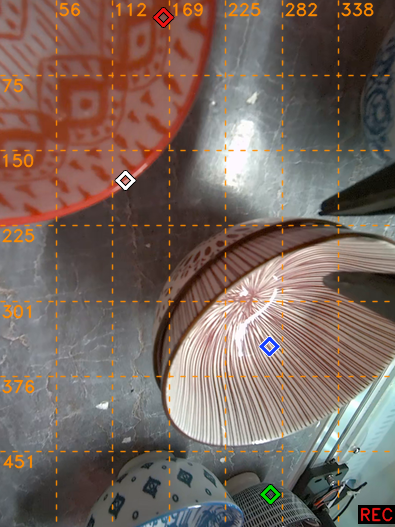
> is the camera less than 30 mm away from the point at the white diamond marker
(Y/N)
N
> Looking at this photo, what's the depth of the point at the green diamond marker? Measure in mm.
264 mm
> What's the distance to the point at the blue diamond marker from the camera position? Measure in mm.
157 mm
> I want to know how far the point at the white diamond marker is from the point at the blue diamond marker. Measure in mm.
127 mm
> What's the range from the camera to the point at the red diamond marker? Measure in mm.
73 mm
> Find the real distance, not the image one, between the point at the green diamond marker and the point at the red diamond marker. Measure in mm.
363 mm
